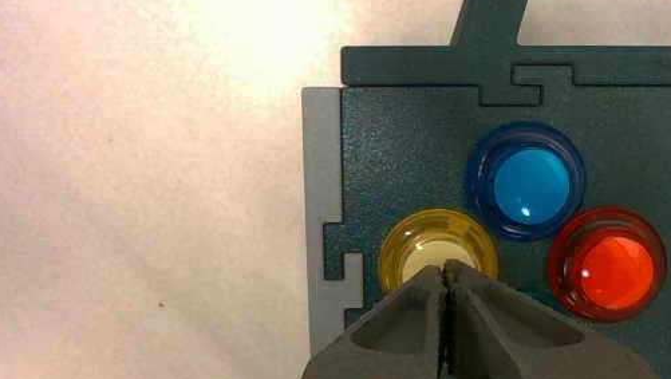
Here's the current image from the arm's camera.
**Give a pixel on a blue button, and its distance along the optical axis in millimetres. Write "NOT_FOUND" for anything that's not in the picture.**
x=532, y=186, 145 mm

**Judging from the image, how far is the spot at x=531, y=70 from the spot at x=480, y=105?**
17 mm

